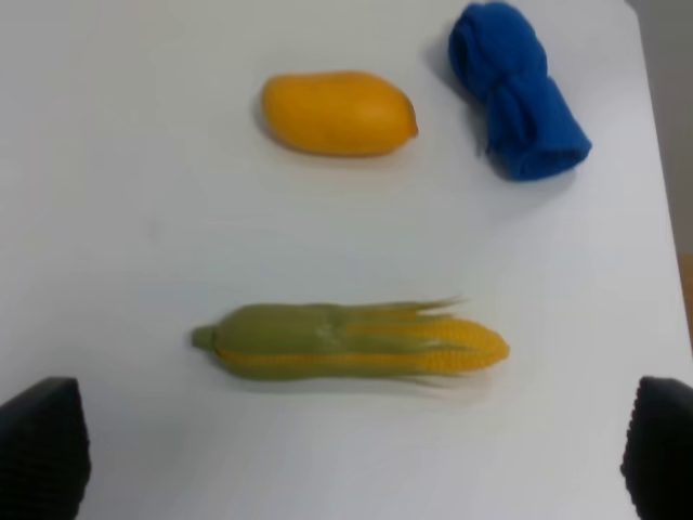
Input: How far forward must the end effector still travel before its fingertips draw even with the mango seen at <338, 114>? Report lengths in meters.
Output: 0.381 meters
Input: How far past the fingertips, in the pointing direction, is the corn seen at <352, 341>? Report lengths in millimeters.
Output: 259 millimeters
